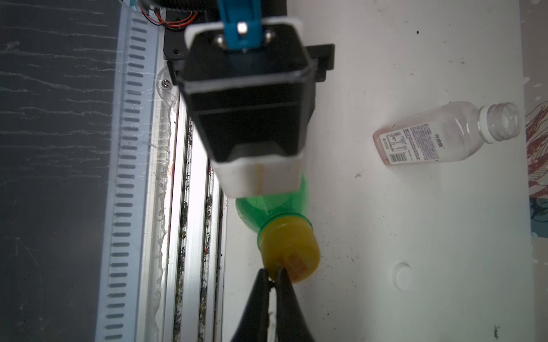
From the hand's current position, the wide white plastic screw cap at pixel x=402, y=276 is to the right.
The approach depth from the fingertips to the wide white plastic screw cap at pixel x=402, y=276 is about 161 millimeters.
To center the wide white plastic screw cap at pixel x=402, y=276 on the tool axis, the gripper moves 225 millimeters to the right and 218 millimeters down.
